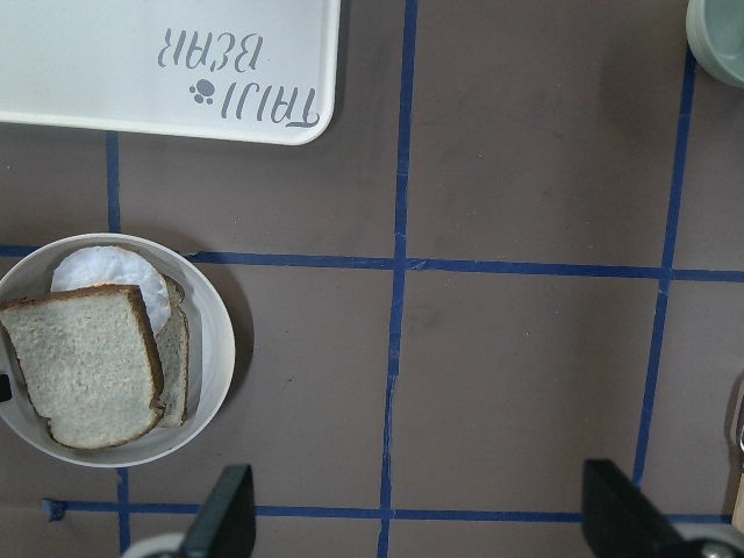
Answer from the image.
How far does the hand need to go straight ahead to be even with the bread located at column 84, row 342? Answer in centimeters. 26.8 cm
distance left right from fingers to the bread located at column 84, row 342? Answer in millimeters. Left 244 mm
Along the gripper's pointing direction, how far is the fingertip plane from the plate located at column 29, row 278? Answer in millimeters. 296 mm
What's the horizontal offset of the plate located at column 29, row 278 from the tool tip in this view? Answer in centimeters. Left 30.2 cm
